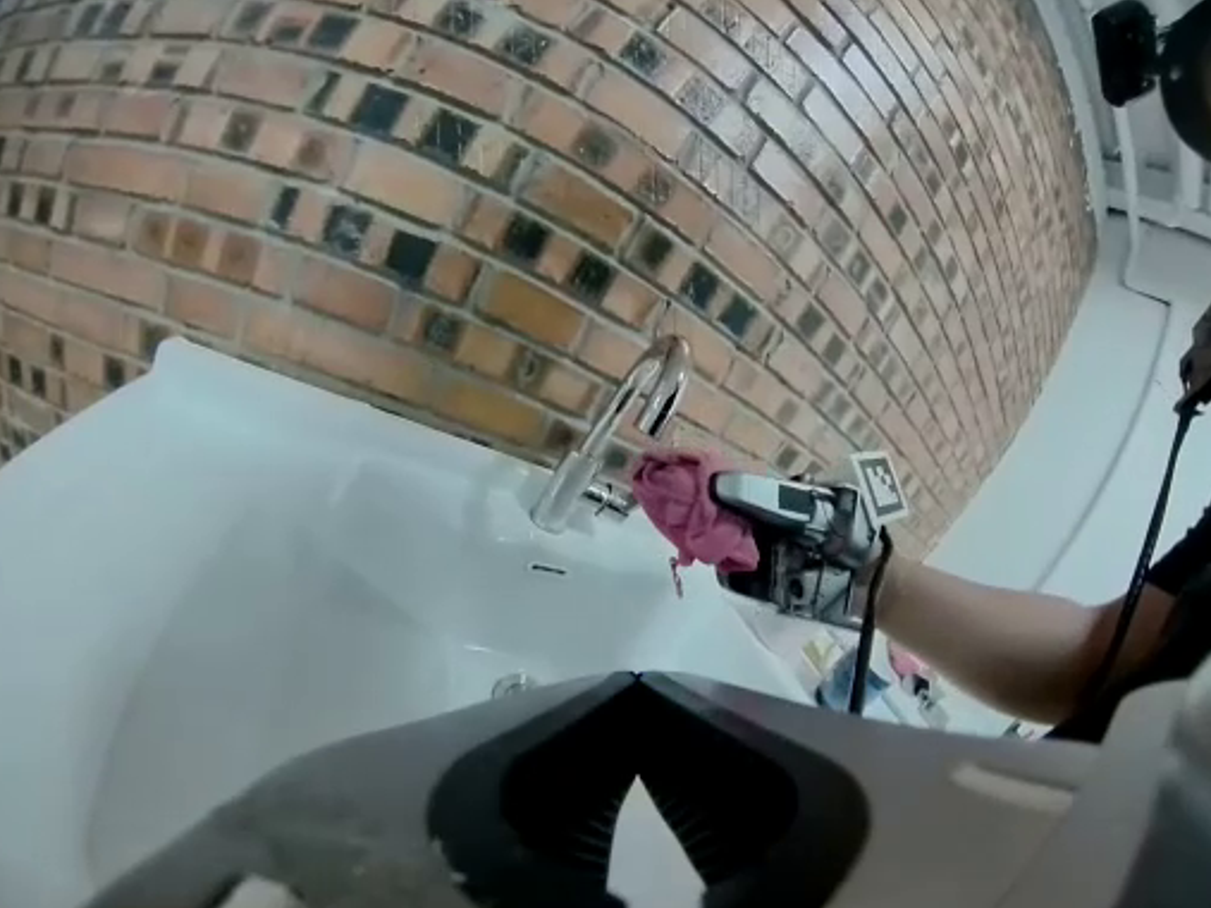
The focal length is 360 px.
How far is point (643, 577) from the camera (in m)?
0.479
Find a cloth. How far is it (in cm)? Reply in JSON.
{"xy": [705, 534], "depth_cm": 25.5}
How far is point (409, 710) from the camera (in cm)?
29.0
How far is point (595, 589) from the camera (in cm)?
43.3
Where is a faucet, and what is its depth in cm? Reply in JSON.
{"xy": [579, 469], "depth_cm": 39.5}
